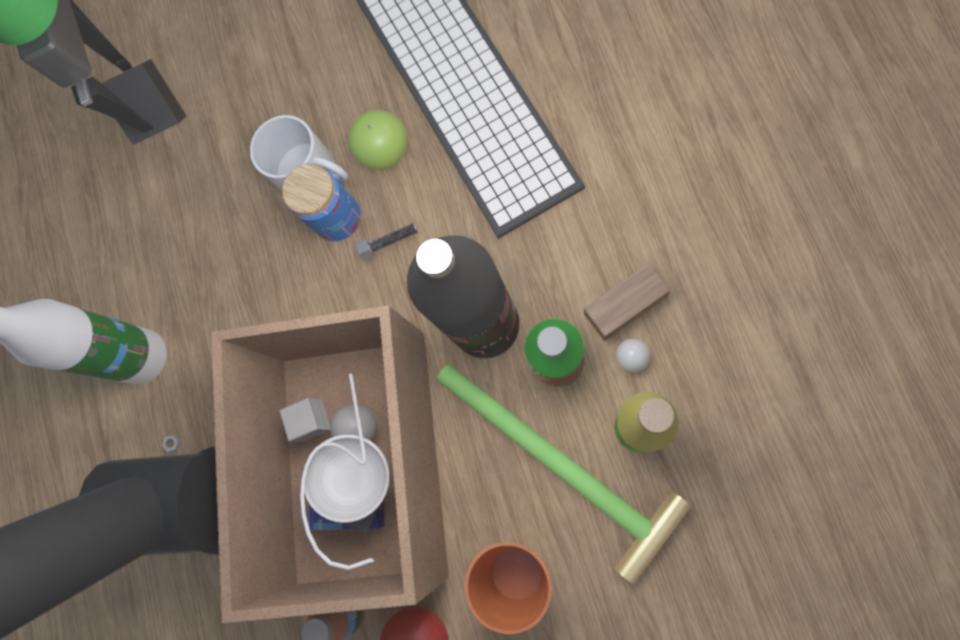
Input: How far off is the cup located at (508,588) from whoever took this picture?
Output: It's roughly 33.4 inches from the lens.
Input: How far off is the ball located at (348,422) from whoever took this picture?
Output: It's roughly 33.8 inches from the lens.
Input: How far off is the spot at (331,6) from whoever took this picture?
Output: It's roughly 41.1 inches from the lens.
